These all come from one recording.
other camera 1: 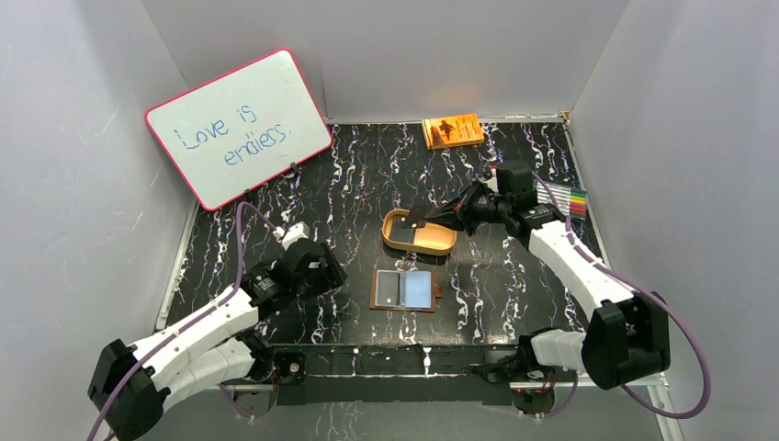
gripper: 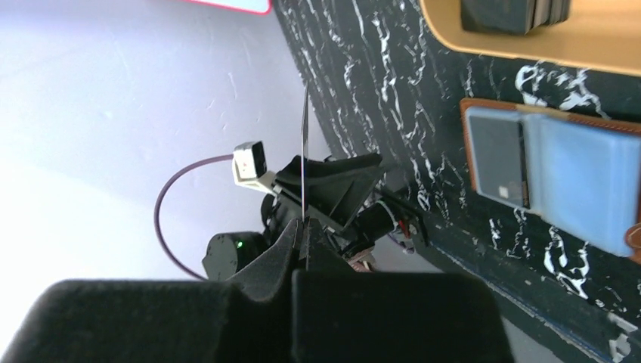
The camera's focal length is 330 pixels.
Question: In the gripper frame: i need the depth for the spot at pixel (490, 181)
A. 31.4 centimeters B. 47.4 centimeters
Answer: A

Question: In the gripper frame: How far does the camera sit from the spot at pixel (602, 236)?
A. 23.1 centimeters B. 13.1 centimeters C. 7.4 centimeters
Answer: A

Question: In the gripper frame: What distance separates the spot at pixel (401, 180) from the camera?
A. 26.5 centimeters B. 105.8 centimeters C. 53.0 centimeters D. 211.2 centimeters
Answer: C

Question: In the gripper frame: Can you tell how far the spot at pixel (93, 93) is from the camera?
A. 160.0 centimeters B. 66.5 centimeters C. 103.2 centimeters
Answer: B

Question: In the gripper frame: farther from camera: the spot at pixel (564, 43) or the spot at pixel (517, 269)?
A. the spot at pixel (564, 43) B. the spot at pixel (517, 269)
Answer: B

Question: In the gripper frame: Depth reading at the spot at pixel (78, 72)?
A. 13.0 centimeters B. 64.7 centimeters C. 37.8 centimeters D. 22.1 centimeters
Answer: B

